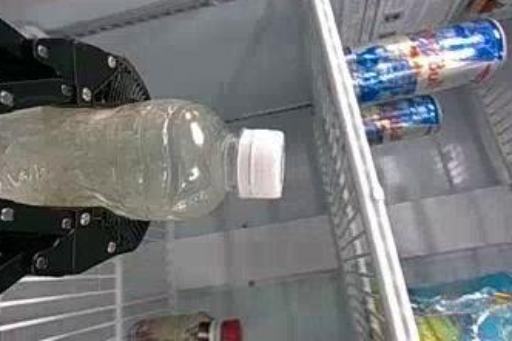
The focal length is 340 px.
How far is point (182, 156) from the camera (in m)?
0.132
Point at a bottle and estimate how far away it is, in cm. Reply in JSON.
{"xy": [159, 159], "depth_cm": 13.0}
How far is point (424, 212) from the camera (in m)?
0.518
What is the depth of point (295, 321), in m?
0.528
